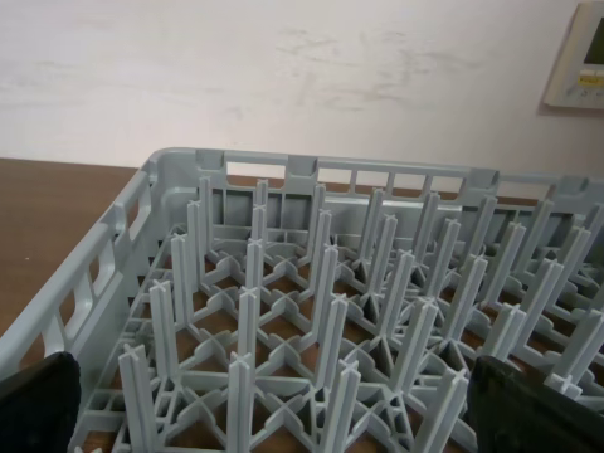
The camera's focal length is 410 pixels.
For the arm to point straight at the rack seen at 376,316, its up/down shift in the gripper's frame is 14.1cm down.
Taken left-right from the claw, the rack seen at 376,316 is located 8.7cm right.
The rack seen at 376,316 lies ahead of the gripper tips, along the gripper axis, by 20.9cm.
